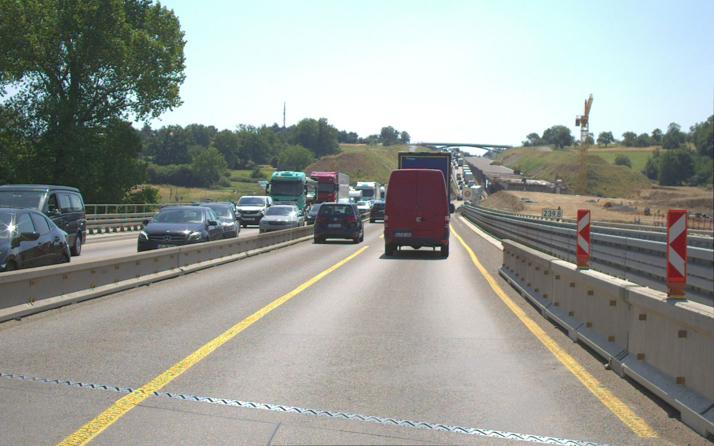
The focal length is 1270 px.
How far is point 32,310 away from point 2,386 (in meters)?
5.92

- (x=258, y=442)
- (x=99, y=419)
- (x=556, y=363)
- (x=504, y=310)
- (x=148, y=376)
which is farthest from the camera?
(x=504, y=310)

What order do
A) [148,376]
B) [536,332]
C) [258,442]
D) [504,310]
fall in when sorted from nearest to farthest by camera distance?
[258,442] < [148,376] < [536,332] < [504,310]

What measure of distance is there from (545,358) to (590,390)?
7.42 ft

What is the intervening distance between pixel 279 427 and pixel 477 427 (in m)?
1.38

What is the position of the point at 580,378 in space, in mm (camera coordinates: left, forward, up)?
(-2041, 11522, -1435)

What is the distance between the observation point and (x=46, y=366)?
38.5 ft

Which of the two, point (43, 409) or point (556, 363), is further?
point (556, 363)

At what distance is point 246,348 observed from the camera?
44.0ft

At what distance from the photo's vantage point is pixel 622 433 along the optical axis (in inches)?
344

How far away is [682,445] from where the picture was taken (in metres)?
8.26

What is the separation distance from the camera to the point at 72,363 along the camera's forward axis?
11.9 metres

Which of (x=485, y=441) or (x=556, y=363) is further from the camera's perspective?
(x=556, y=363)

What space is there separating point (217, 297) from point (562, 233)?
14079 mm

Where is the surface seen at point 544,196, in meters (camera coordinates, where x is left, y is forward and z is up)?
(-5.04, 33.85, 0.57)

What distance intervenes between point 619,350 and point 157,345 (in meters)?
4.80

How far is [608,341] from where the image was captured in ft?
43.0

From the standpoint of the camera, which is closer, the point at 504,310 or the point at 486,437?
the point at 486,437

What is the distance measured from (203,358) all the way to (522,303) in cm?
913

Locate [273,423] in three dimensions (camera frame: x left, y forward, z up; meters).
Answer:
(0.56, 8.84, -1.42)

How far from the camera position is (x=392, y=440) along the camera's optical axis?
8200mm

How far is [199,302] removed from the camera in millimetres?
19473

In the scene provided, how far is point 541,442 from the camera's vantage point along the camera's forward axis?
8279 millimetres
